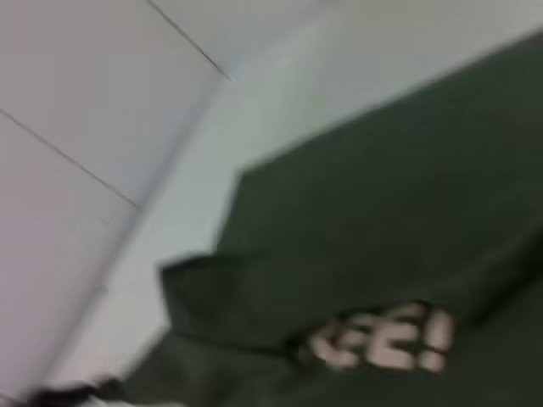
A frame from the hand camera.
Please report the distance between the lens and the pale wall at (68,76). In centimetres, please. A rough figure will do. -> It's about 95 cm away.
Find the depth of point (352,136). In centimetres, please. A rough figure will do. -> I'd estimate 64 cm.
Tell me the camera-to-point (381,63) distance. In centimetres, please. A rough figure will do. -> Somewhere near 72 cm.
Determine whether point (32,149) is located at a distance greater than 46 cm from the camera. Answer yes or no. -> yes
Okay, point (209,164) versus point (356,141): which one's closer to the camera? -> That would be point (356,141).
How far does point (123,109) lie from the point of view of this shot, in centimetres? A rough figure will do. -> It's about 101 cm away.
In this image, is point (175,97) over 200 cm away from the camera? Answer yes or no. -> no
